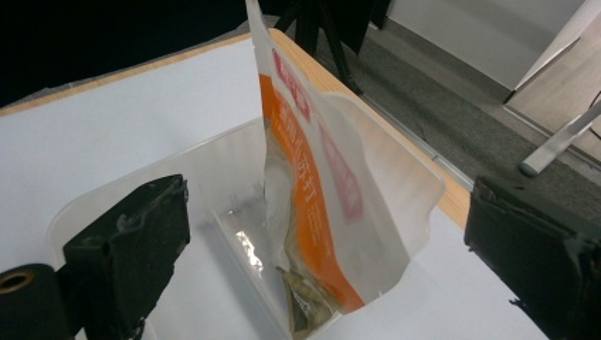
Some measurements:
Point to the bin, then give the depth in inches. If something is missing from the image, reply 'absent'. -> 91,206, 7.7 inches
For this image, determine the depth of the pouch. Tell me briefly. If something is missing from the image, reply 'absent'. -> Measured from the camera, the pouch is 5.9 inches away.
